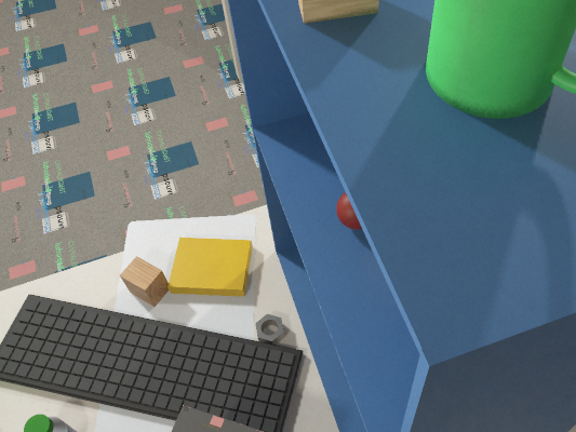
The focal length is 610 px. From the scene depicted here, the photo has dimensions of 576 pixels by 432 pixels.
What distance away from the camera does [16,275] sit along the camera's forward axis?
2.040 meters

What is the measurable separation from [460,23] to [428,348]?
0.524ft

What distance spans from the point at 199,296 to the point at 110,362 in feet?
0.511

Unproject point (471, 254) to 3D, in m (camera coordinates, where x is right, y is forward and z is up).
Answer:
(0.088, 0.288, -0.018)

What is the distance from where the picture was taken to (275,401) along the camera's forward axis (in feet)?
2.769

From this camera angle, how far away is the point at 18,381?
89.7 centimetres

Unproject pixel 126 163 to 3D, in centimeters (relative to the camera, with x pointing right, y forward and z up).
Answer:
(-58.1, 226.9, 19.1)

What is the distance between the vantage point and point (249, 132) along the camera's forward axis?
2.310m

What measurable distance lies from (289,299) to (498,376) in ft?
2.117

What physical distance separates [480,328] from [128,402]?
0.702 meters

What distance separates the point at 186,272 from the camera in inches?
37.89

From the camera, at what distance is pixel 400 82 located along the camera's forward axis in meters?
0.356

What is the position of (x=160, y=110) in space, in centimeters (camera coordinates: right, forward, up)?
(-49.1, 240.7, 40.9)

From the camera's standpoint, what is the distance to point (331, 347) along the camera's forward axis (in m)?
0.889

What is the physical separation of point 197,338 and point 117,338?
0.383 feet

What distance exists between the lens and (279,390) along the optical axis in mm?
854

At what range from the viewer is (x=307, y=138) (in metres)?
0.726
